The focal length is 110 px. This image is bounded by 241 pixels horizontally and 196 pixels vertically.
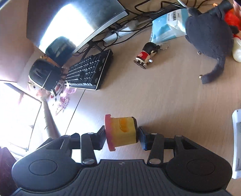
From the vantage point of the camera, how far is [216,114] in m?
0.105

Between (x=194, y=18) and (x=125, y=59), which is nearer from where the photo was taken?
(x=194, y=18)

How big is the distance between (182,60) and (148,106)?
10.4 centimetres

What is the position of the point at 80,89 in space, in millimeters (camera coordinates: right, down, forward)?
(-167, -54, 438)

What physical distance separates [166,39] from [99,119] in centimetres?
24.7

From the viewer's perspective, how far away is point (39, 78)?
0.617 m

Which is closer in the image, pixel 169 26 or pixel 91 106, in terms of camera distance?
pixel 169 26

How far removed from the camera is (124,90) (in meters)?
0.247

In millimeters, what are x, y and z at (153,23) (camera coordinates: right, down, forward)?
(79, -193, 219)

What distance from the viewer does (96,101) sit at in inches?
12.24

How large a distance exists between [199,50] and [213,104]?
0.086 m

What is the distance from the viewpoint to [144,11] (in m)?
0.308

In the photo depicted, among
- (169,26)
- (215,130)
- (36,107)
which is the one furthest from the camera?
(36,107)

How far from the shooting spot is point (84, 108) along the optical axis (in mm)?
346

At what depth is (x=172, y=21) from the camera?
0.567ft

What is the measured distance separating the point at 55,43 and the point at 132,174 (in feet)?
2.336

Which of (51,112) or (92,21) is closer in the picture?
(92,21)

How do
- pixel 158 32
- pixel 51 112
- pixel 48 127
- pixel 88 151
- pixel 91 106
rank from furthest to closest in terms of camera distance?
pixel 51 112 → pixel 48 127 → pixel 91 106 → pixel 158 32 → pixel 88 151

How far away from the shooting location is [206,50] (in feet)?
0.381

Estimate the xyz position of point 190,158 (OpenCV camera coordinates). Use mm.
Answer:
(41, 34, 53)

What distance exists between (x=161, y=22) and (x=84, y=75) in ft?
1.002

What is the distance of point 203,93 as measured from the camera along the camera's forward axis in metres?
0.128

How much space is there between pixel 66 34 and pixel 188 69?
1.665 feet
